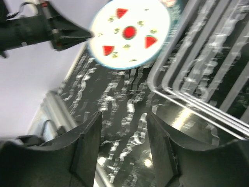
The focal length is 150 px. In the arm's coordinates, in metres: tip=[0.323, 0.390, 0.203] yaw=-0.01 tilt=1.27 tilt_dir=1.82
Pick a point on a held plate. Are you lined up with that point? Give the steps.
Held plate: pixel (130, 33)
Going straight down, the gripper lands at: (186, 128)
Offset right in the image ≈ -0.102 m
Offset up in the image ≈ 0.247 m
Image right, in the arm's axes = (cos(yaw), sin(yaw)) = (cos(-0.01), sin(-0.01)) = (1.000, -0.010)
Image up, in the arm's axes = (-sin(yaw), cos(yaw)) = (0.010, 1.000)
Move = offset right × image right + offset up × image up = -0.102 × (1.000, -0.010) + 0.247 × (0.010, 1.000) = (-0.100, 0.248) m
Goal = tip + move = (0.323, 0.390) + (-0.100, 0.248) = (0.223, 0.638) m
Distance to move = √((-0.100)² + 0.248²) = 0.267 m
Lined up (within 0.02 m)? 0.267 ≥ 0.02, so no
